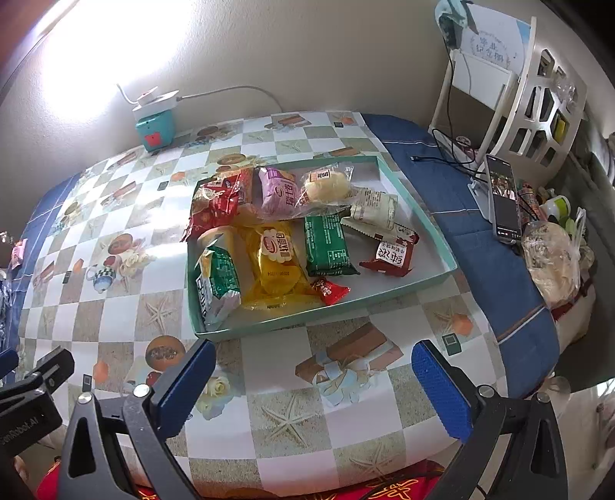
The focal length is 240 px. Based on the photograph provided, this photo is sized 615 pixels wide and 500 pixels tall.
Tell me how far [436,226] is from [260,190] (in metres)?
0.261

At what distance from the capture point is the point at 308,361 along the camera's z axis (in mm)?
210

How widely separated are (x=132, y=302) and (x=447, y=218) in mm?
466

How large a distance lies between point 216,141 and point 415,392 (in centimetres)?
54.6

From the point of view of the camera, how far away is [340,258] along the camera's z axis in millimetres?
240

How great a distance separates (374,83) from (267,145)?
0.354 metres

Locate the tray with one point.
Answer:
[423, 219]

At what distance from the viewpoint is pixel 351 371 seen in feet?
0.669

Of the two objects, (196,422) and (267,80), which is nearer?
(196,422)

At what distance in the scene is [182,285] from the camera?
0.247m

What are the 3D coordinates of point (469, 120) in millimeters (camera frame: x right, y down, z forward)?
(525, -500, 538)

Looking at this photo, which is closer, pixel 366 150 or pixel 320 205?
pixel 320 205

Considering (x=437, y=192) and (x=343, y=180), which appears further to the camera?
(x=437, y=192)

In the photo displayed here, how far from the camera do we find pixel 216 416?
0.174m

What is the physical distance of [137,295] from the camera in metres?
0.235

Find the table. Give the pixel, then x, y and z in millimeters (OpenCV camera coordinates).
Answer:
(269, 415), at (-37, 127, 178)

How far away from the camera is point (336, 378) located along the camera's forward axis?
0.657 feet

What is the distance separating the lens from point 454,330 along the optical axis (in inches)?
8.96

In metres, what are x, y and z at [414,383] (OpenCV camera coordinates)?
(0.098, 0.107, 0.194)
